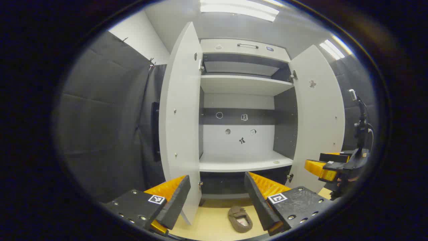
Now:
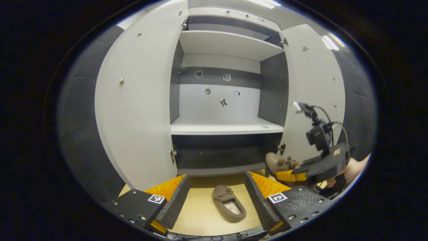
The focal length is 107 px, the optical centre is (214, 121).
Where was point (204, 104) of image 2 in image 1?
[225, 142]
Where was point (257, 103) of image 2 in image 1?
[272, 138]
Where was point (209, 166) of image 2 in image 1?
[228, 194]
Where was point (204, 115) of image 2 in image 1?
[225, 151]
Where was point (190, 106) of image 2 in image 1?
[213, 144]
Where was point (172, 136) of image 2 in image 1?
[200, 172]
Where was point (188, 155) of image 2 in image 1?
[210, 184]
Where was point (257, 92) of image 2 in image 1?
[272, 128]
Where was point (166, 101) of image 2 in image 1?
[196, 149]
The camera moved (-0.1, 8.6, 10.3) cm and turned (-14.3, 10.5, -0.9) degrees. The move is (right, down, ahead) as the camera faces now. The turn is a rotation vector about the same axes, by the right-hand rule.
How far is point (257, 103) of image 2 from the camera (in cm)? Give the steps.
In image 1: (272, 138)
Lens distortion: too large to triangulate
Depth by eye ≈ 64.2 cm
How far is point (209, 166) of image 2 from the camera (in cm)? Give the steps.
In image 1: (228, 194)
Lens distortion: too large to triangulate
Depth by eye ≈ 40.9 cm
